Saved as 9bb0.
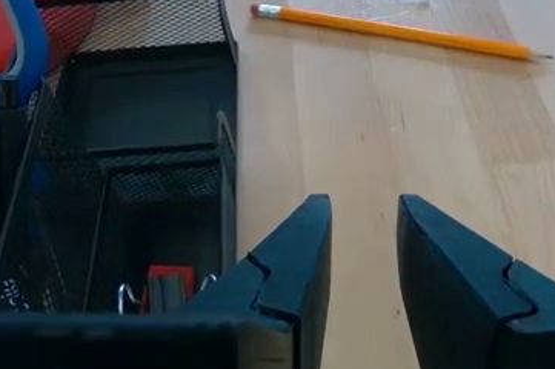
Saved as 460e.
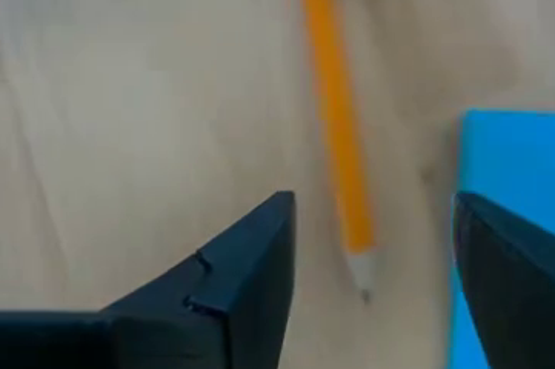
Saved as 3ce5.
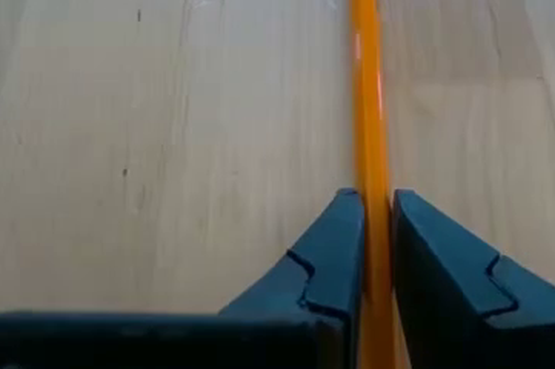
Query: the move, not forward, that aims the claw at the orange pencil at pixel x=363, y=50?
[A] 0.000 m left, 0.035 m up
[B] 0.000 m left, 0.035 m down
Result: A
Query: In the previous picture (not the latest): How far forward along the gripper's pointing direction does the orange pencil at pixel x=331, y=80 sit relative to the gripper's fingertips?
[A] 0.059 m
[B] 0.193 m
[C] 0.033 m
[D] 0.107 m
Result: C
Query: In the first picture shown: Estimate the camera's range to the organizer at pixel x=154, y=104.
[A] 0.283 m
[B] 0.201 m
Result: A
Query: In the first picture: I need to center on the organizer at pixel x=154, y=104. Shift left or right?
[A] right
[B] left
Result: B
